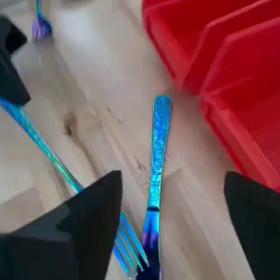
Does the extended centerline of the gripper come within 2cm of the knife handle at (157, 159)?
nope
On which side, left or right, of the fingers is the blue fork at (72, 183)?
left
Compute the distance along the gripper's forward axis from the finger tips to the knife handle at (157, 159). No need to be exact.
12cm
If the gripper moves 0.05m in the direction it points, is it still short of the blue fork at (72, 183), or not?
yep
